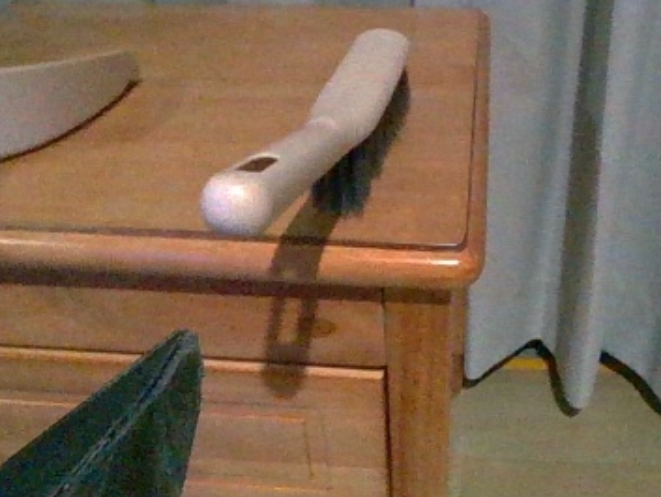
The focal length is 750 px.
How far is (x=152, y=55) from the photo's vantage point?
656 mm

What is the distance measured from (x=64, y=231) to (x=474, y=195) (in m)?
0.233

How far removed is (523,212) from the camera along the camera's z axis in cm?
90.9

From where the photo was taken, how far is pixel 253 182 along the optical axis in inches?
10.95

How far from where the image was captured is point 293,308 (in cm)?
45.0

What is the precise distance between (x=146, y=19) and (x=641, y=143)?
53.3 cm

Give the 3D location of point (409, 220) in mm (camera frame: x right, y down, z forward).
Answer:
(45, -16, 418)

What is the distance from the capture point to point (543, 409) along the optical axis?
1012mm

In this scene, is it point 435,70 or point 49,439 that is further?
point 435,70

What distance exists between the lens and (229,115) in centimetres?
55.3

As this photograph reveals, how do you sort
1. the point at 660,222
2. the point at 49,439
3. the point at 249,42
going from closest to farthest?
the point at 49,439 → the point at 249,42 → the point at 660,222

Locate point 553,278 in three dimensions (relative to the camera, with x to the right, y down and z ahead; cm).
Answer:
(29.7, 4.0, 97.0)

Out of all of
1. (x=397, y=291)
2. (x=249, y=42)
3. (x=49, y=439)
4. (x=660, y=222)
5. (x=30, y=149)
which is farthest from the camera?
(x=660, y=222)

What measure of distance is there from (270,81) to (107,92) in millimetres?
121

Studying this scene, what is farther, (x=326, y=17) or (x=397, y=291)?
(x=326, y=17)

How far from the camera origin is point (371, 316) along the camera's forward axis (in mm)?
438

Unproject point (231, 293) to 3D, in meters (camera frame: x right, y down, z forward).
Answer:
(-0.057, 0.026, 0.454)

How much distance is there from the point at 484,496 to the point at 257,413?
19.88 inches

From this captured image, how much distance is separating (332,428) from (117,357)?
0.472 ft

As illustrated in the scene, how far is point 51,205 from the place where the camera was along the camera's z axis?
462 millimetres

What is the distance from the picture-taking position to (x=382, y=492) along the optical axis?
53.2 centimetres

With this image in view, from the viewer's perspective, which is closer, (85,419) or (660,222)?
(85,419)

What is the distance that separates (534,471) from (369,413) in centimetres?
52.9
